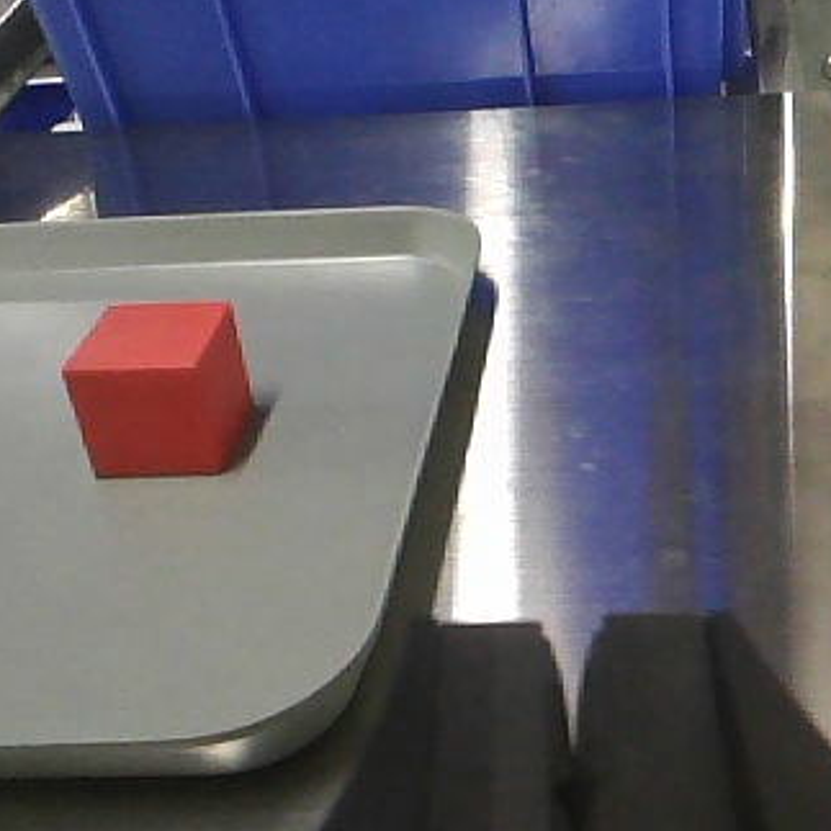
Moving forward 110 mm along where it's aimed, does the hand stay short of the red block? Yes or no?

yes

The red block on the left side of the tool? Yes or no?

yes

